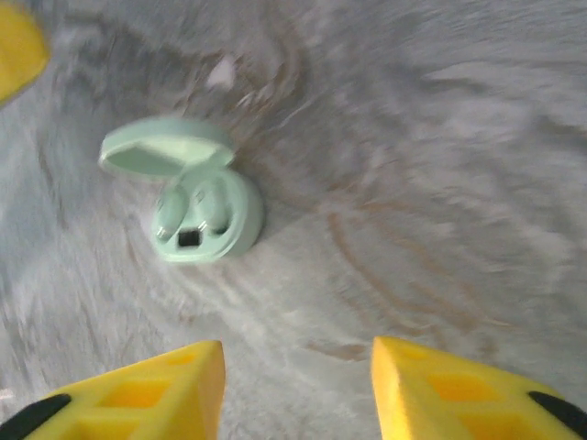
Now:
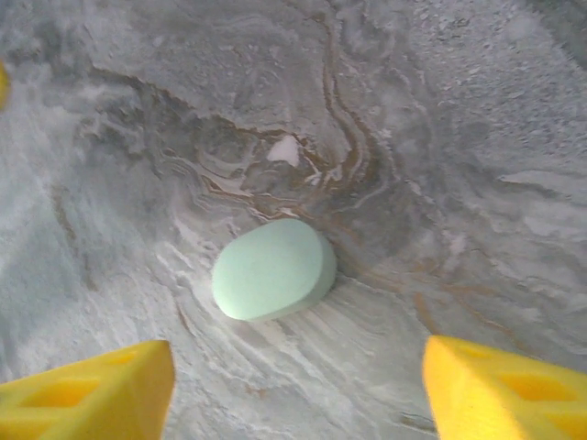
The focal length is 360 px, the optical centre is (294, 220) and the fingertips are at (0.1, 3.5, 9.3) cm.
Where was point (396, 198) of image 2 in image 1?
[321, 111]
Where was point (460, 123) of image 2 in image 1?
[393, 16]
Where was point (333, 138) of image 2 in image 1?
[267, 52]
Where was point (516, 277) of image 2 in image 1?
[434, 188]
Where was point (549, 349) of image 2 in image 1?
[459, 268]
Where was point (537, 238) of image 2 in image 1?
[461, 142]
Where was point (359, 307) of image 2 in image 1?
[277, 231]
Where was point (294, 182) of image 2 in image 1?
[229, 105]
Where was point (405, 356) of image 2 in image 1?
[317, 280]
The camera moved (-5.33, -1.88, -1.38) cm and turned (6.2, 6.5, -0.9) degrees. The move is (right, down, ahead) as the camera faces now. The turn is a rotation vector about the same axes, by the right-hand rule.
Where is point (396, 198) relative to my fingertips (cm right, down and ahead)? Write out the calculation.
Match in image 1: (321, 111)
Lens distortion: small
Without the rotation = (321, 111) rotated by (-6.2, -6.5, 0.9) degrees = (281, 153)
Parallax in x = 281 - 396 = -115 px
Pixels from centre = 281 - 294 = -13 px
Depth = (focal length * move right - pixels from centre * move ahead) / parallax = (360 * (-5.33) - (-13) * (-1.38)) / (-115) = (-1918.8 - 17.94) / (-115) = -1936.74 / (-115) = 16.8 cm
Right of the camera = (x - centre x) * depth / focal length = (396 - 294) * 16.8 / 360 = 4.8 cm
Down from the camera = (y - centre y) * depth / focal length = (198 - 220) * 16.8 / 360 = -1.0 cm
Offset = (right, down, depth) - fingertips = (4.8, -1.0, 16.8) - (0.1, 3.5, 9.3) = (4.7, -4.5, 7.5) cm
Between the fingers? no
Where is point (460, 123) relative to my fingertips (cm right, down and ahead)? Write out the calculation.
Match in image 1: (393, 16)
Lens distortion: small
Without the rotation = (393, 16) rotated by (-6.2, -6.5, 0.9) degrees = (349, 70)
Parallax in x = 349 - 460 = -111 px
Pixels from centre = 349 - 294 = 55 px
Depth = (focal length * move right - pixels from centre * move ahead) / parallax = (360 * (-5.33) - 55 * (-1.38)) / (-111) = (-1918.8 - (-75.9)) / (-111) = -1842.9 / (-111) = 16.6 cm
Right of the camera = (x - centre x) * depth / focal length = (460 - 294) * 16.6 / 360 = 7.7 cm
Down from the camera = (y - centre y) * depth / focal length = (123 - 220) * 16.6 / 360 = -4.5 cm
Offset = (right, down, depth) - fingertips = (7.7, -4.5, 16.6) - (0.1, 3.5, 9.3) = (7.6, -8.0, 7.3) cm
Between the fingers? no
